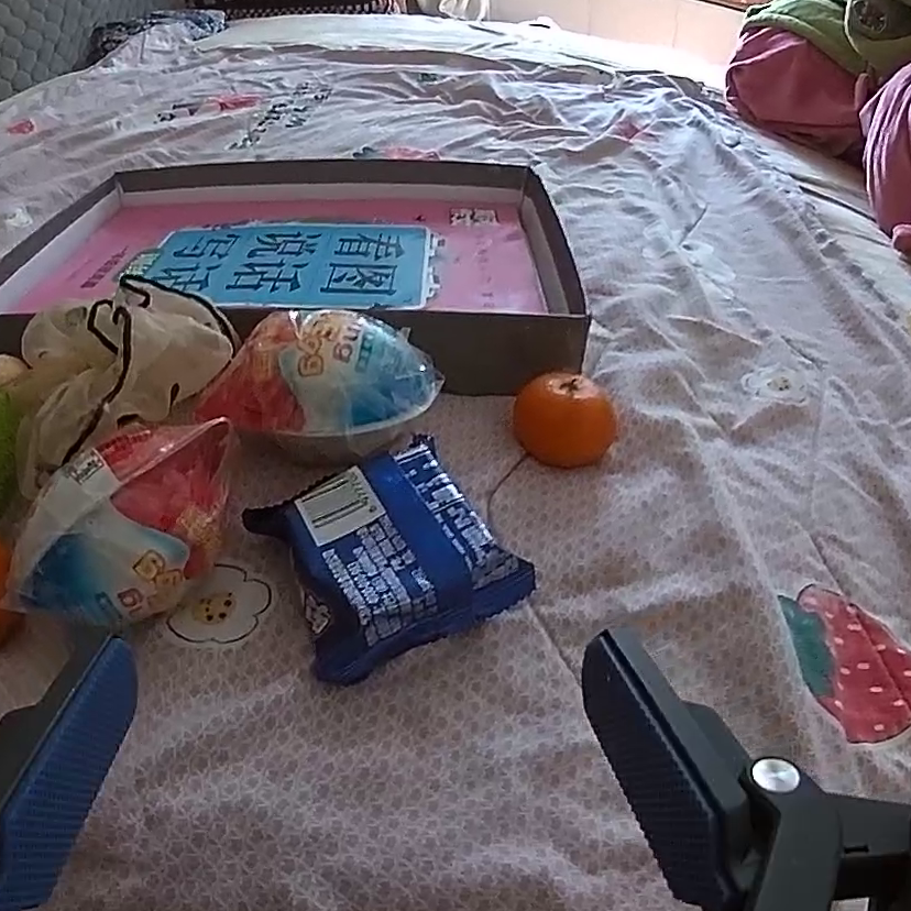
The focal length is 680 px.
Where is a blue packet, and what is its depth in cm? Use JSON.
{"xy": [398, 563], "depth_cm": 18.2}
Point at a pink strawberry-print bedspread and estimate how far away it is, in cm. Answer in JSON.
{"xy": [398, 891], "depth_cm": 13.0}
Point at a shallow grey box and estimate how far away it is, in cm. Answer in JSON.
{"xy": [483, 355], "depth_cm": 26.6}
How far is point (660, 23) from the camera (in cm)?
228.2
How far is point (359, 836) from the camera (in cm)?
14.2
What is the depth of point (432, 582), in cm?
17.6
